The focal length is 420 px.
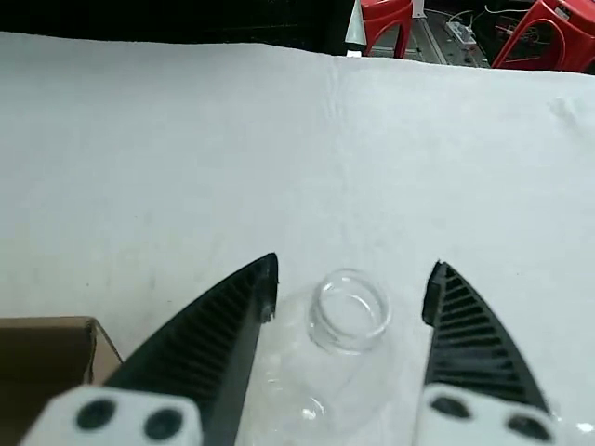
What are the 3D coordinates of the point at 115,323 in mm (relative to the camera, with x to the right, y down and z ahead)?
(-91, 48, 202)

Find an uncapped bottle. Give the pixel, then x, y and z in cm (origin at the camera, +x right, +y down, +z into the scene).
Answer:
(349, 317), at (2.3, 4.9, 22.0)

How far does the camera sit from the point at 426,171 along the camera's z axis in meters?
0.301

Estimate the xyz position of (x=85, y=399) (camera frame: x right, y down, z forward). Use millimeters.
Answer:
(-39, 31, 75)

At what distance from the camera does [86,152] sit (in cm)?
27.0

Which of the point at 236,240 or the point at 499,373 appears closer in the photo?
the point at 499,373

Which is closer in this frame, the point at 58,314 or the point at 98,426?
the point at 98,426

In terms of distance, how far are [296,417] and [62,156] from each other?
212 mm

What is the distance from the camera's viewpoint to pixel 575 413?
0.667 feet

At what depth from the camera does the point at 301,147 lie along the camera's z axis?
0.985ft

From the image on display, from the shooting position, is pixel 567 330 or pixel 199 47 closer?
pixel 567 330

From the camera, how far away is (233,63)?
35.8cm

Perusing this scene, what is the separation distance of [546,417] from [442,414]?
18 mm

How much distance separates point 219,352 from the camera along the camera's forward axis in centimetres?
9.7

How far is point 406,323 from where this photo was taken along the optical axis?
222 mm

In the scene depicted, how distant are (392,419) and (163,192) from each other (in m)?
0.179

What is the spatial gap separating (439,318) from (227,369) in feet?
0.174

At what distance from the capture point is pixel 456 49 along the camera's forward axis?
1.736 meters
